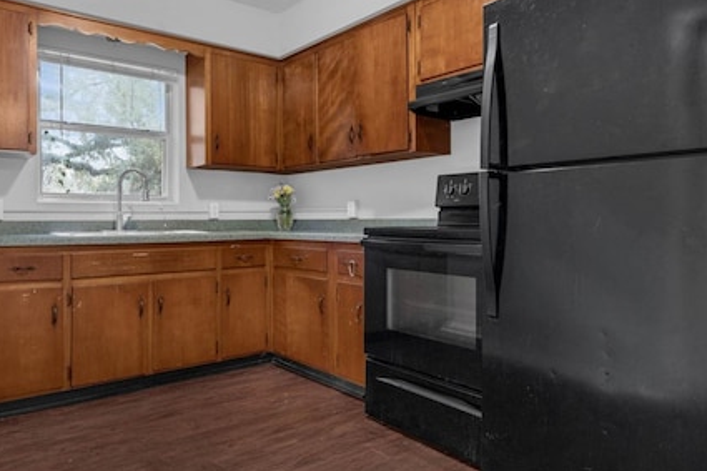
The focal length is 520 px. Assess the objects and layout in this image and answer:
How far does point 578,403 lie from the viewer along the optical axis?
1.68m

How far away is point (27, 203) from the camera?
310cm

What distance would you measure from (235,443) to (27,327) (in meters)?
1.32

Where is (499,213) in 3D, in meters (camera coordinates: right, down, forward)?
(0.48, -0.08, 1.85)

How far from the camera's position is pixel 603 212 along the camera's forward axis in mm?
1617

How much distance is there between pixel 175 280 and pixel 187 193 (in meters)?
0.94

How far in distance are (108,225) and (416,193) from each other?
211cm

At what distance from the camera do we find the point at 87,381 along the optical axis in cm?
283

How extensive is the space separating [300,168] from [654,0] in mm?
2819

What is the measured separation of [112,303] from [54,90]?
155 cm

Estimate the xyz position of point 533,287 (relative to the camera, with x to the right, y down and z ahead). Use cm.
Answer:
(56, 16, 178)

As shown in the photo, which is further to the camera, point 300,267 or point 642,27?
point 300,267

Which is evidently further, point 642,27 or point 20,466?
point 20,466

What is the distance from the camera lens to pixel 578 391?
1.68 m

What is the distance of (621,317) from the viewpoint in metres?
1.59

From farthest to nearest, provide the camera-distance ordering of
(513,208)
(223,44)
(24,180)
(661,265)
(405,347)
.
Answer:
(223,44) → (24,180) → (405,347) → (513,208) → (661,265)

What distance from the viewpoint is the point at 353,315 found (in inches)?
121

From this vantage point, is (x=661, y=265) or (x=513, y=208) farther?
(x=513, y=208)

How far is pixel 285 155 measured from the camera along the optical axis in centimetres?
409

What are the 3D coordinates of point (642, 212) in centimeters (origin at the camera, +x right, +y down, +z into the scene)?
(77, -7, 154)

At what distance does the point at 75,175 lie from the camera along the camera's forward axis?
339 centimetres

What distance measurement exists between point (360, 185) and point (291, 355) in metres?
1.31

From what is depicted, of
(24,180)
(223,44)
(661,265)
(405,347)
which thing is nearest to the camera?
(661,265)
